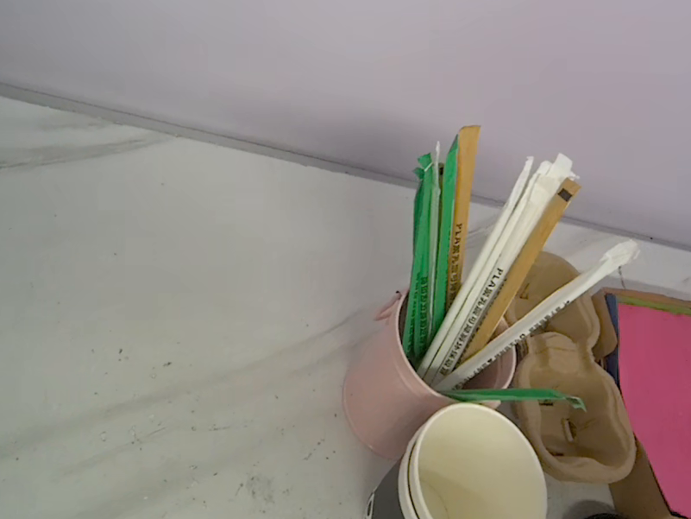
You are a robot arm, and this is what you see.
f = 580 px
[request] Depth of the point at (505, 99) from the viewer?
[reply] That's 59.0 centimeters.
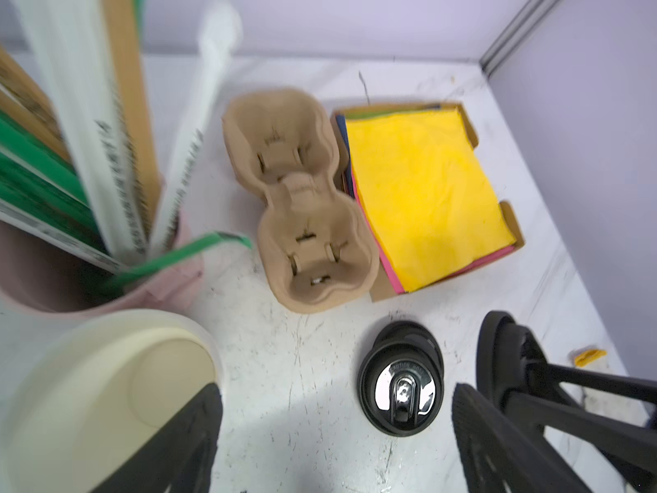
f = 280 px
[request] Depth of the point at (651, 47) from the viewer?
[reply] That's 35.7 centimeters.
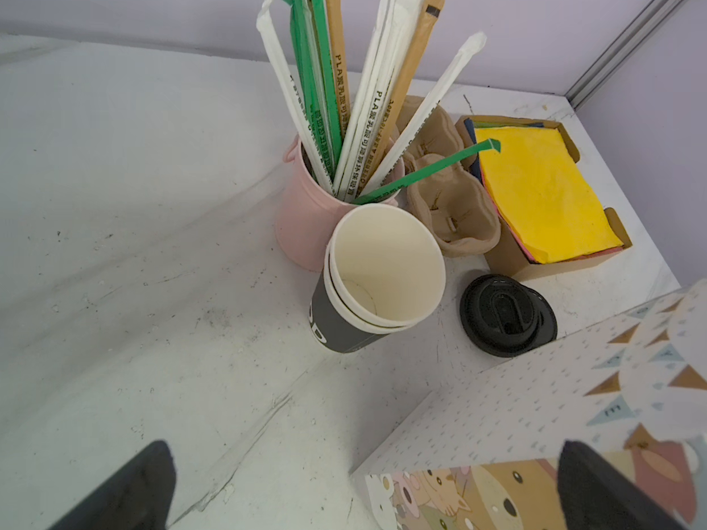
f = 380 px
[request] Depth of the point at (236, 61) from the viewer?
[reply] That's 47.1 centimeters.
